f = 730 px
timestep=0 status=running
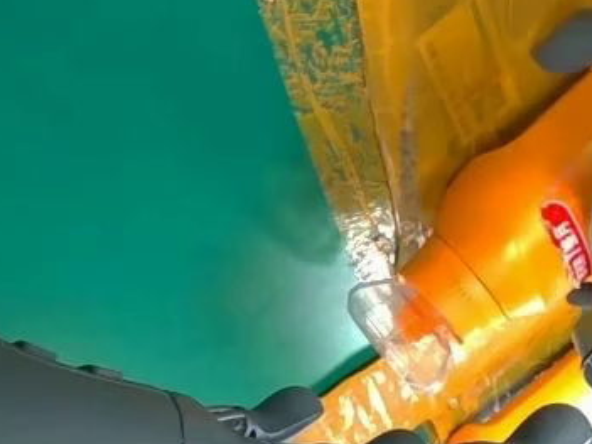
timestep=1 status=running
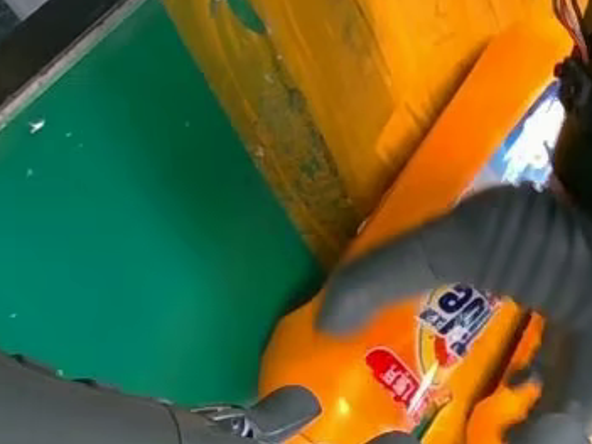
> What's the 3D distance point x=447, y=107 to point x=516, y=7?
7.1 cm
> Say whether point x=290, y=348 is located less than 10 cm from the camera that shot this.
no
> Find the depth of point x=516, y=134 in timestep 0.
29.9 cm
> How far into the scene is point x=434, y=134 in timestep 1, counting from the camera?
31.6 cm
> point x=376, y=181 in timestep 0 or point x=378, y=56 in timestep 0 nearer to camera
point x=378, y=56 in timestep 0
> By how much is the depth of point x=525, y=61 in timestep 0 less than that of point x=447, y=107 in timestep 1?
5.2 cm
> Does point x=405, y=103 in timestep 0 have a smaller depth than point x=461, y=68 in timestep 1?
yes
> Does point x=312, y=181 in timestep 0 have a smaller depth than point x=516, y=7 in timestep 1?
yes
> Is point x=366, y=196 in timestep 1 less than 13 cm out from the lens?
no
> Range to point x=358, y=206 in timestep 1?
31.1 cm
